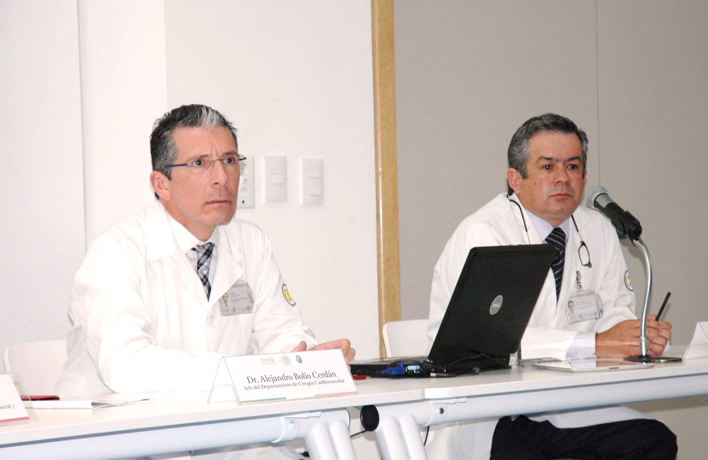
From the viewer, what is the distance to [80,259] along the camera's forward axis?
19.9 ft

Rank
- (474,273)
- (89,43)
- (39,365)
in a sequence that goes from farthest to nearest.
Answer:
(89,43), (39,365), (474,273)

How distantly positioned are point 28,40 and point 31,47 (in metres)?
0.03

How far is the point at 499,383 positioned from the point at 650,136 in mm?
5140

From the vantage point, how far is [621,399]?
409cm

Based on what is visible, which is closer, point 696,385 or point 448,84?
point 696,385

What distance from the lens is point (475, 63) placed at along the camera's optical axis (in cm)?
764

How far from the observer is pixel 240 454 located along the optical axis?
4418mm

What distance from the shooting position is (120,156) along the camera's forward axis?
20.7 ft

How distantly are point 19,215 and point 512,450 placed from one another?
7.05ft

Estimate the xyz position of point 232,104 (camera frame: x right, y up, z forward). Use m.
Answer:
(-0.51, 0.53, 6.53)

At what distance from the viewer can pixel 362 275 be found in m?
7.10

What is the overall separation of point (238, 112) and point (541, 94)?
79.6 inches

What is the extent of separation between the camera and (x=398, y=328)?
5723 mm

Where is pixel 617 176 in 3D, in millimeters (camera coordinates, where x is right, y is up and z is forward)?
(1414, 289, 8336)

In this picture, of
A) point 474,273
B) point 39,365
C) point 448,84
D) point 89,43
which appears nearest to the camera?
point 474,273

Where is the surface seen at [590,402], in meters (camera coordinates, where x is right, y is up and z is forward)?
(0.61, -0.44, 3.99)

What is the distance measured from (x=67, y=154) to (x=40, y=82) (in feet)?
0.96

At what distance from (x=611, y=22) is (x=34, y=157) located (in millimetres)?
3614

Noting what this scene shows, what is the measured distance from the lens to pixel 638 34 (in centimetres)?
852

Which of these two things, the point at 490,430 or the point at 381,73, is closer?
the point at 490,430

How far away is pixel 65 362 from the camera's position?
497cm
